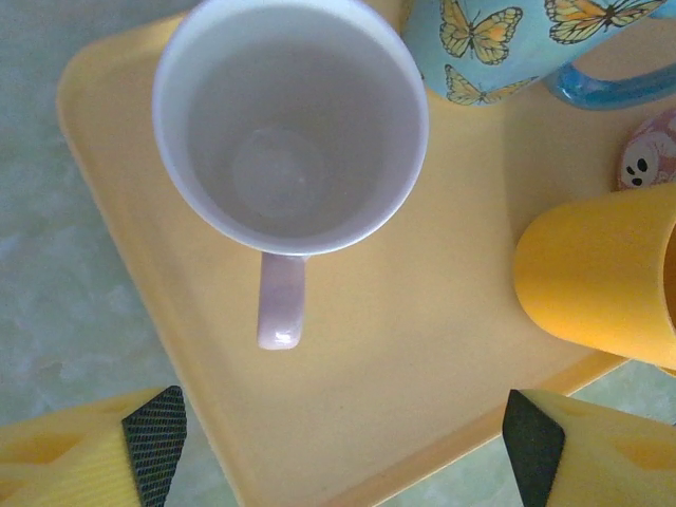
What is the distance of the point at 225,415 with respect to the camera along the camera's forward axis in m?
0.214

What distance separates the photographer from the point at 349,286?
228 millimetres

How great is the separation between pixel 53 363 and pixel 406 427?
0.613 ft

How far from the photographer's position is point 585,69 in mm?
255

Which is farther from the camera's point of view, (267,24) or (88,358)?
(88,358)

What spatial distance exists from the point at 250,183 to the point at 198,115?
0.245ft

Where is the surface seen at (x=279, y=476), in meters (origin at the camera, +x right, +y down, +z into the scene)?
(-0.031, 0.119, 0.219)

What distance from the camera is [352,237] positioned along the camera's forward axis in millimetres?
125

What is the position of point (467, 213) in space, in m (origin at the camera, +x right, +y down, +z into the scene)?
(0.075, -0.023, 0.241)

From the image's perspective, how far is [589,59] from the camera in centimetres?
25.5

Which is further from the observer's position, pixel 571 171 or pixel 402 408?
pixel 571 171

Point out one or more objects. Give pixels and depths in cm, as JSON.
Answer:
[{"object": "white cup", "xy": [290, 121], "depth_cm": 19.6}]

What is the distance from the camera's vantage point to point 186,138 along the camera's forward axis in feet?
0.405

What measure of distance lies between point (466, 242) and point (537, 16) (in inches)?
4.76

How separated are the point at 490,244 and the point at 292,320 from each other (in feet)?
0.503

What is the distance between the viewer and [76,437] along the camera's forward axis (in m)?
0.069

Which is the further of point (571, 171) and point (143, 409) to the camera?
point (571, 171)

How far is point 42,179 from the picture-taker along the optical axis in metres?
0.202
